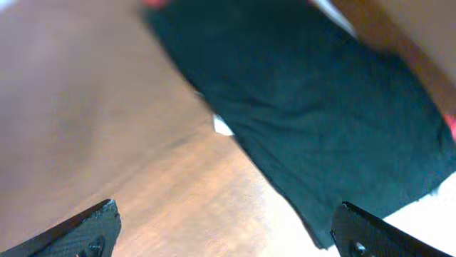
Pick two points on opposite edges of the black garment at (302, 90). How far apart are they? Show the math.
True span ≈ 28.3 cm
Opposite edges: (238, 141), (361, 44)
Span in the image = √((361 - 238)² + (141 - 44)²) = 157 px
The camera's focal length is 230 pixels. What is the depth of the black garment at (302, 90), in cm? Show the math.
Depth = focal length · true span / span in the image = 230 · 28.3 / 157 = 41.5 cm
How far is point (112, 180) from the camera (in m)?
0.393
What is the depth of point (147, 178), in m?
0.394
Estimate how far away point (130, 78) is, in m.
0.410
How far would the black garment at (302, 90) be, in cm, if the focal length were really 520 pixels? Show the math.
Depth = focal length · true span / span in the image = 520 · 28.3 / 157 = 93.7 cm
